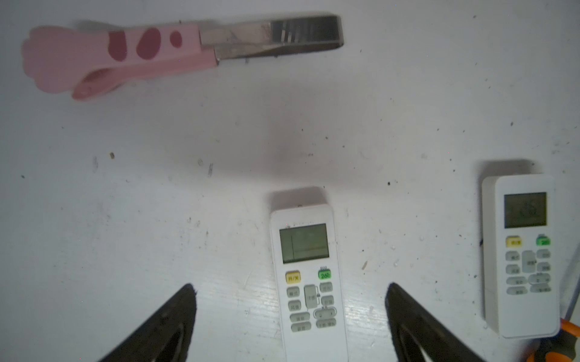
1. Along the tool's pointing axis, how far past the tip is the white remote control at (x=304, y=253)?
0.060 metres
2. How much do the fingers need to go left or right to get in line with the white remote control at (x=304, y=253)?
right: 0.015 metres
